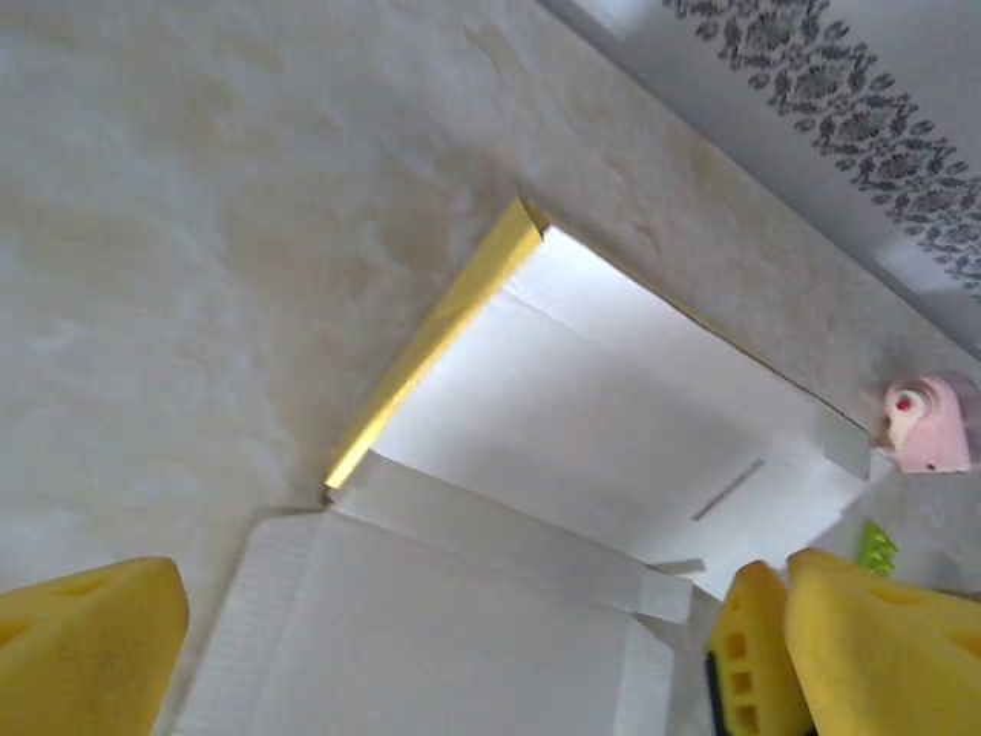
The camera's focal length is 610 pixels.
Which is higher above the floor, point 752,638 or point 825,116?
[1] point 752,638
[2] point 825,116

[1]

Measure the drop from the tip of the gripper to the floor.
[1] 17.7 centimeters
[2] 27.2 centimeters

[1]

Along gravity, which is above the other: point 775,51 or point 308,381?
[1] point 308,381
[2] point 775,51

[2]

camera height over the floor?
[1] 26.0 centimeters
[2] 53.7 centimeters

[1]

